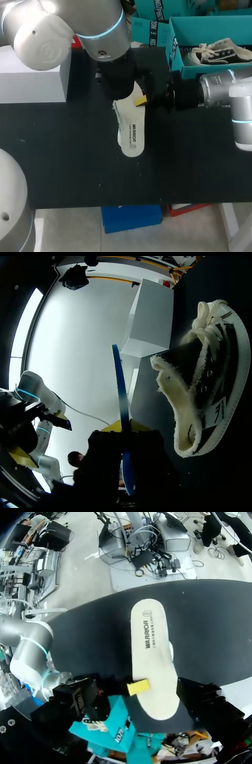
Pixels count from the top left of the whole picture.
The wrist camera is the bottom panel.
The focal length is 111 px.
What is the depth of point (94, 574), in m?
1.082
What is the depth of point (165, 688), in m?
0.184
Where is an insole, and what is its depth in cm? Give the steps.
Location: (153, 648)
Endpoints: (132, 663), (171, 656)
Size in the image = √((171 - 132)² + (663 - 656)²) = 40 px
True size ≈ 7.1 cm
Depth = focal length · true size / size in the image = 111 · 7.1 / 40 = 19.7 cm
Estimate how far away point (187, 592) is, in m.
0.274
